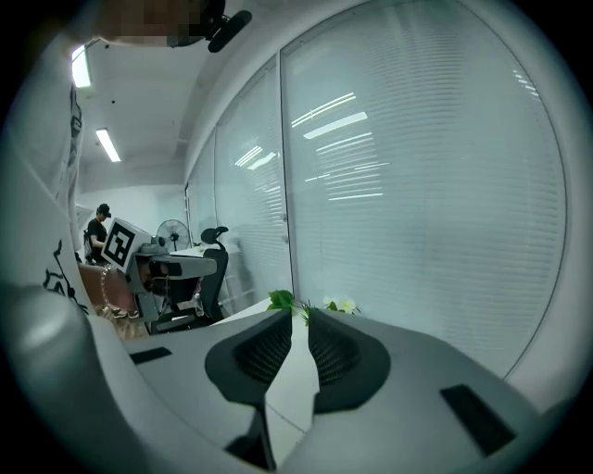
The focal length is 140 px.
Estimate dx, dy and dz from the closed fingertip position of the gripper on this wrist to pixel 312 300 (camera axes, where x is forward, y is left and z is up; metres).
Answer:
(0.564, -0.077, -0.249)

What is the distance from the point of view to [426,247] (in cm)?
33.6

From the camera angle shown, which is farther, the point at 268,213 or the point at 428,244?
the point at 268,213

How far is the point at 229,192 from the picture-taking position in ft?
3.78

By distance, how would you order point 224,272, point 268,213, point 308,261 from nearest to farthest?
point 308,261 → point 268,213 → point 224,272

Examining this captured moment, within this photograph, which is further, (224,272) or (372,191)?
(224,272)

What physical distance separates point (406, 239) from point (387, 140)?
0.33 m

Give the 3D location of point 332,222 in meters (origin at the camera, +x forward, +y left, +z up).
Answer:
(0.544, -0.132, 0.070)

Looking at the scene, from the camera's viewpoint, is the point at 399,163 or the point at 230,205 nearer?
the point at 399,163

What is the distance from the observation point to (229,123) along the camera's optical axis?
3.411ft

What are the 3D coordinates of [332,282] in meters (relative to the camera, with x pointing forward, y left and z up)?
(0.581, -0.144, -0.183)

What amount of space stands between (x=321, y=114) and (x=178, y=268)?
0.72m

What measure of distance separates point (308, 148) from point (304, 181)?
0.505 ft

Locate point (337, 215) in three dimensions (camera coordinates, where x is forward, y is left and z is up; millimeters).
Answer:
(523, -150, 97)

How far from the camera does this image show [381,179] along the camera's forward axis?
398 millimetres

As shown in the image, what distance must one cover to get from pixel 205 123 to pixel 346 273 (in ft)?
8.76

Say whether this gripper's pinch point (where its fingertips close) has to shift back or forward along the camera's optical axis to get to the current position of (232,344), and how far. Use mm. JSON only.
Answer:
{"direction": "back", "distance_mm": 52}

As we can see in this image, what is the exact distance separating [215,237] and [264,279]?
0.51 meters

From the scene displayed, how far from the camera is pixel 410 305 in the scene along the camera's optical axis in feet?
1.23

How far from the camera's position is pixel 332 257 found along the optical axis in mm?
566

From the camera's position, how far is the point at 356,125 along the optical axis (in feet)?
1.34

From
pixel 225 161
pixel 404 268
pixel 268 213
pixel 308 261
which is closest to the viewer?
pixel 404 268

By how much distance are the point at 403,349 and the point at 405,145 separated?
52.9 cm

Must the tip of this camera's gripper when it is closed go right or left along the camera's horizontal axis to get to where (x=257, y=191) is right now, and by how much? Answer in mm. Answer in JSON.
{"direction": "left", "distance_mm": 260}

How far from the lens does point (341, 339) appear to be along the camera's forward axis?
0.227ft

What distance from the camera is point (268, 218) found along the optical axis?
81.3cm

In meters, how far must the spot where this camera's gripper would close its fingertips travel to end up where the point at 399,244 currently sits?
0.44
